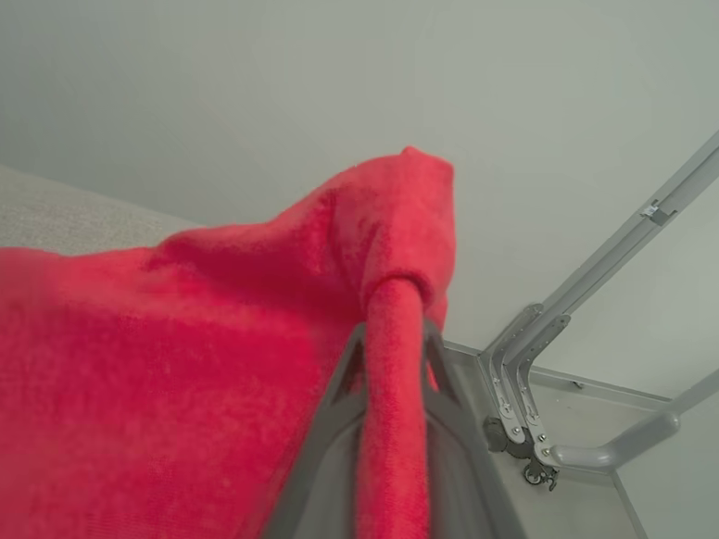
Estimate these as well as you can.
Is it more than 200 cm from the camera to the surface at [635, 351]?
No
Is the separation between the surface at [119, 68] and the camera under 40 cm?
No
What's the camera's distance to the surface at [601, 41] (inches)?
About 22.1 in
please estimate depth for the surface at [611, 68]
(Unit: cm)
About 58.3 cm
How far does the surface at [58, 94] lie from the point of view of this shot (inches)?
About 21.3 in
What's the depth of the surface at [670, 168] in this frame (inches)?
About 27.1 in
